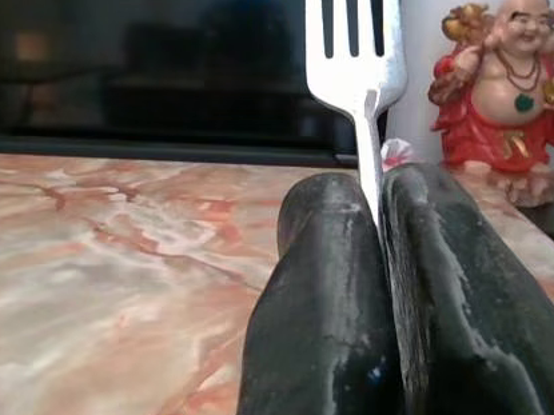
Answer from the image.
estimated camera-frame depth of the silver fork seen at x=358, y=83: 11.8 cm.
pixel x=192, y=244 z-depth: 55.1 cm.
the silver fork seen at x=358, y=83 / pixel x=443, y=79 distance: 108.3 cm.
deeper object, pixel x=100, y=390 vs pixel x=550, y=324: Pixel x=100, y=390.
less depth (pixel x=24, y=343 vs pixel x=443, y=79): Pixel x=24, y=343.
